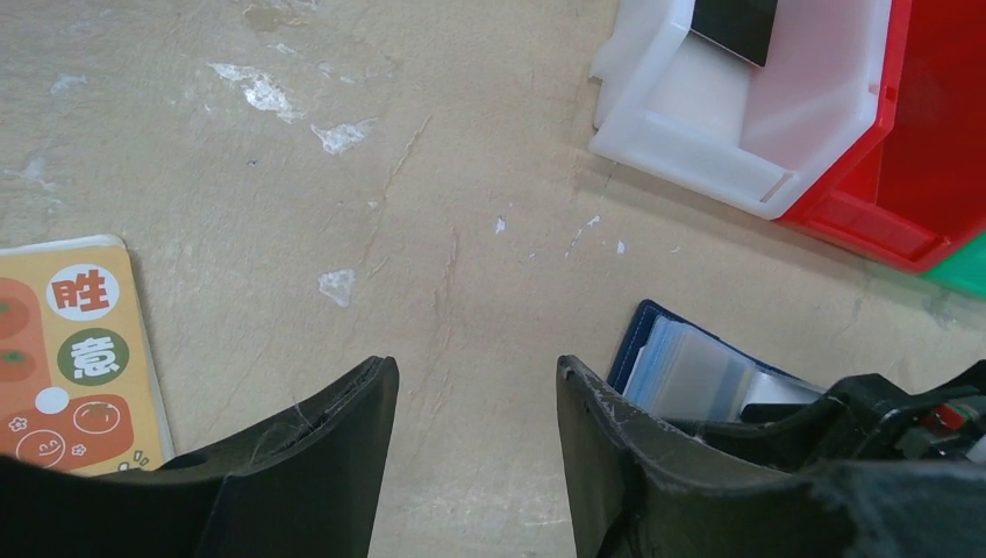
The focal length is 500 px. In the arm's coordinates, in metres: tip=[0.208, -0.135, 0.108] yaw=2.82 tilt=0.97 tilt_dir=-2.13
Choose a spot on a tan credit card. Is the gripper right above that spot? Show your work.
Tan credit card: at (84, 424)
Going straight down, the gripper lands at: (417, 355)
Gap right in the picture ≈ -0.129 m
Gap up in the picture ≈ -0.025 m
Picture right, in the arm's axes = (cos(yaw), sin(yaw)) = (cos(2.82), sin(2.82)) = (-0.949, 0.316)
Picture up, in the arm's axes = (-sin(yaw), cos(yaw)) = (-0.316, -0.949)
Move = gap right × picture right + gap up × picture up = -0.129 × (-0.949, 0.316) + (-0.025) × (-0.316, -0.949) = (0.130, -0.017) m
Goal = tip + move = (0.208, -0.135) + (0.130, -0.017) = (0.338, -0.152) m
Length of the move = √(0.130² + (-0.017)²) = 0.131 m
Lined up (within 0.02 m)? 0.131 ≥ 0.02, so no
